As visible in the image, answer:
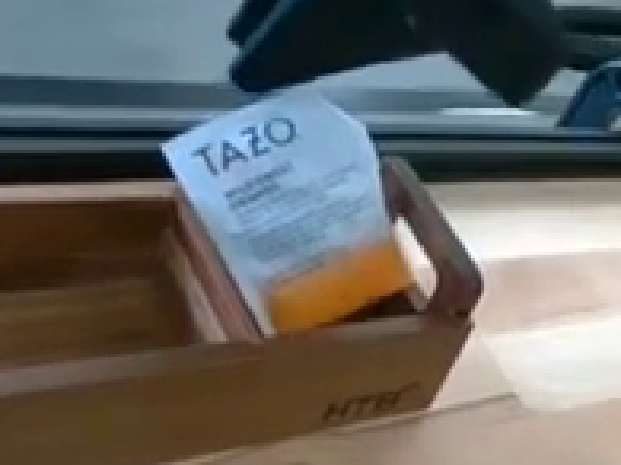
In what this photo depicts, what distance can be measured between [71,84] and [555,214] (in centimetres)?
152.9

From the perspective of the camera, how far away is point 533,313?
45.4cm

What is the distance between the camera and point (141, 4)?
2.228 m

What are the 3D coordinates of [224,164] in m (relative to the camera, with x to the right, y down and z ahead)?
(-0.026, -0.022, 0.364)

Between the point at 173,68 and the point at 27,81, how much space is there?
277mm

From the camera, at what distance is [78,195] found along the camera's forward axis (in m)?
0.351

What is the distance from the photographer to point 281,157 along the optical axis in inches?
14.56

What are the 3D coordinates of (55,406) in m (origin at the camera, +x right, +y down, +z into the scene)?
(-0.066, 0.048, 0.299)

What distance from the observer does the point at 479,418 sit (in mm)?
398

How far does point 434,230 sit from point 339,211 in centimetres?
3.4

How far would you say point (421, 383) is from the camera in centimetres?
37.7

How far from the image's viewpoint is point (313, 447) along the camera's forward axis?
0.366 m

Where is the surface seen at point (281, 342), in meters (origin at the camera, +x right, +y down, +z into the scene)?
(-0.008, 0.034, 0.329)

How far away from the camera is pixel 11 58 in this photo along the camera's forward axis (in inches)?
77.59

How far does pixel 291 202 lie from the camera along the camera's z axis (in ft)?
1.210

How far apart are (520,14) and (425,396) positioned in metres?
0.164

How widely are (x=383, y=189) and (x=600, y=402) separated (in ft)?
0.435

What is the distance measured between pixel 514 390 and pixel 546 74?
0.172 m
